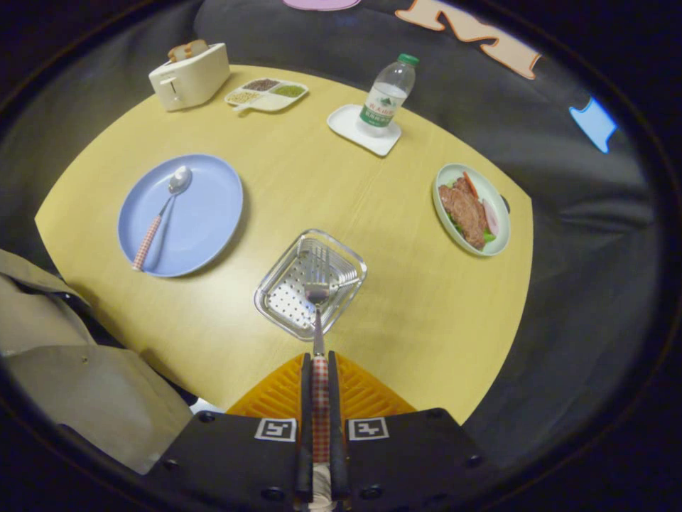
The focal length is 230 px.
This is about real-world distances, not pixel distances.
**Distance of the point at 197,281 relative to the point at 219,217? A rough figure will do. Say it as you would aloud.**
One hundred ten millimetres.

**How far away from the viewer does the white square tray sit? A rough figure will do. Say it as you would aloud. (Use "N/A" if it's out of view.)**
Four hundred millimetres.

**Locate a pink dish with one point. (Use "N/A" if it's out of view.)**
N/A

**Point to a divided white dish. (Use "N/A" if it's out of view.)**
268,94

**Is the point at 161,348 out past 100 millimetres from the camera? Reply YES or NO.**
YES.

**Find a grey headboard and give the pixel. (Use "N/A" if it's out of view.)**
N/A

